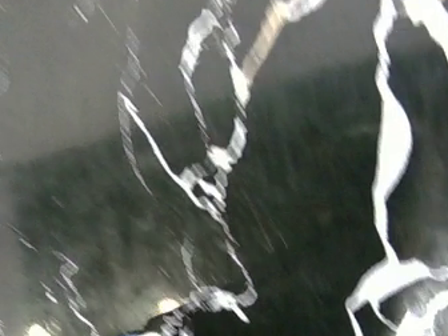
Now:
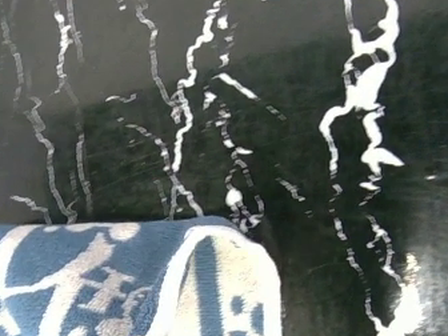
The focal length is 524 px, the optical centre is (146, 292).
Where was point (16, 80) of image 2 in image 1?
out of view
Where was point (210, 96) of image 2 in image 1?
out of view
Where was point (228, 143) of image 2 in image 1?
out of view
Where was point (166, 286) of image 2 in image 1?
out of view
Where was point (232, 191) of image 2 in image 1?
out of view
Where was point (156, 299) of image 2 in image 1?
out of view
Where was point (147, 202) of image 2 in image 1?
out of view
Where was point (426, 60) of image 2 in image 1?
out of view
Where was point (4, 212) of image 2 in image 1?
out of view
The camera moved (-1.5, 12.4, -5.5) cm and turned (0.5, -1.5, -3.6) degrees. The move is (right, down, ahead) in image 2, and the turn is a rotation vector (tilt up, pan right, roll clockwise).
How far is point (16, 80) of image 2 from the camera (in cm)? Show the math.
In image 1: out of view, so can't triangulate
Depth by eye ~ 24.9 cm
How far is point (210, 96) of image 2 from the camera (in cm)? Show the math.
In image 1: out of view, so can't triangulate
Depth by eye ~ 21.5 cm
